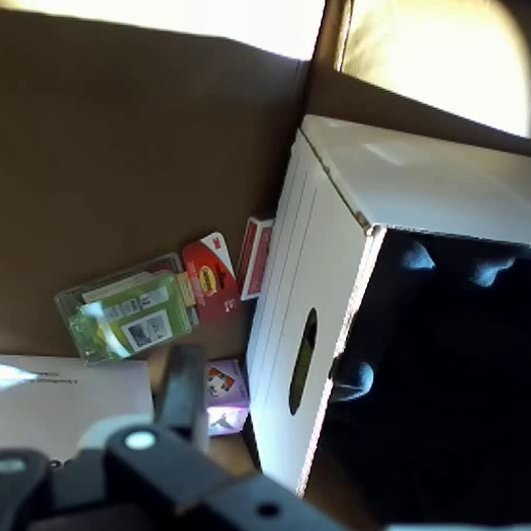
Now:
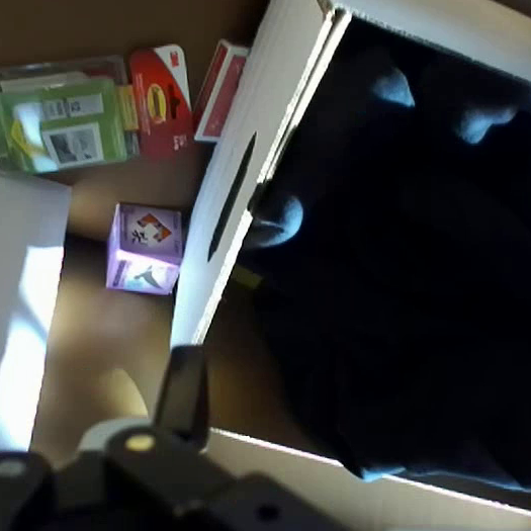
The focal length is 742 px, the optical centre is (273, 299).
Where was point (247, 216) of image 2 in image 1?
[329, 383]
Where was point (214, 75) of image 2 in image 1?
[249, 246]
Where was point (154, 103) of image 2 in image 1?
[205, 281]
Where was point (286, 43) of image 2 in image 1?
[325, 237]
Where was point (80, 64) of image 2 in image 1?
[144, 266]
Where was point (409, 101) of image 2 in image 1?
[430, 264]
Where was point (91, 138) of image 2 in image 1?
[161, 321]
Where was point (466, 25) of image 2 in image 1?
[459, 194]
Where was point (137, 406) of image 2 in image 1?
out of view
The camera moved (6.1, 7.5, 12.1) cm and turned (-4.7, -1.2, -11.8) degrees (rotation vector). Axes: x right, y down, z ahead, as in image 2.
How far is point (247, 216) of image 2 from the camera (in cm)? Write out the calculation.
Same point in image 1: (329, 383)
Lens distortion: small
Corrected for the turn = (329, 383) rotated by (4.7, 1.2, 11.8) degrees = (332, 333)
Parallax in y = 333 - 216 = 117 px
Pixels from centre = 333 - 299 = 34 px
Depth = (focal length * move down - pixels from centre * move ahead) / parallax = (742 * 7.5 - 34 * 12.1) / 117 = (5565 - 411.4) / 117 = 5153.6 / 117 = 44.0 cm
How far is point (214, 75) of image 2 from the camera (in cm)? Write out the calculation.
Same point in image 1: (249, 246)
Lens distortion: small
Corrected for the turn = (249, 246) rotated by (4.7, 1.2, 11.8) degrees = (282, 183)
Parallax in y = 183 - 75 = 108 px
Pixels from centre = 183 - 299 = -116 px
Depth = (focal length * move down - pixels from centre * move ahead) / parallax = (742 * 7.5 - (-116) * 12.1) / 108 = (5565 - (-1403.6)) / 108 = 6968.6 / 108 = 64.5 cm
